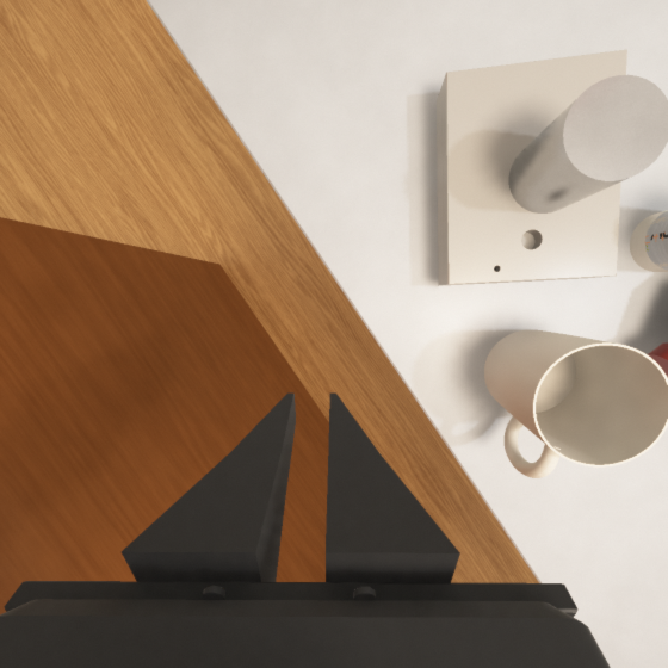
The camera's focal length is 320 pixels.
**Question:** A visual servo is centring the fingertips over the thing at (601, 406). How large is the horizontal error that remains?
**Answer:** 16.5 cm

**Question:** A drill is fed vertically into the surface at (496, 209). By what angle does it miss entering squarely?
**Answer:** 0°

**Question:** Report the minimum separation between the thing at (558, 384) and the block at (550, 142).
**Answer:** 4.0 cm

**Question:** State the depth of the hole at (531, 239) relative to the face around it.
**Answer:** 1.1 cm

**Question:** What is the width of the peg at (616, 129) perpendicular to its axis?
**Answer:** 5.1 cm

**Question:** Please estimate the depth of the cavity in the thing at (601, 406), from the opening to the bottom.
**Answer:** 8.5 cm

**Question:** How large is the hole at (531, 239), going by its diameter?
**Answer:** 1.5 cm

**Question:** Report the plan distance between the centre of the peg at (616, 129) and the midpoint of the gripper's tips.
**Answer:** 20.3 cm

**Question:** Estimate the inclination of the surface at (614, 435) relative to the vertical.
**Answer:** 0°

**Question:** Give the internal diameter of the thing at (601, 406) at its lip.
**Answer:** 7.4 cm

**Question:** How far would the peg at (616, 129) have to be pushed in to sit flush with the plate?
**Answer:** 6.7 cm

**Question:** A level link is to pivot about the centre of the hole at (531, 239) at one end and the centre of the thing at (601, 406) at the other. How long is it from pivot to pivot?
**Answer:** 10.9 cm

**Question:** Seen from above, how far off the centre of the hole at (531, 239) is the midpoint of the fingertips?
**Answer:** 17.1 cm

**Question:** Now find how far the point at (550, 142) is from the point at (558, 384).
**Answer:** 19.2 cm

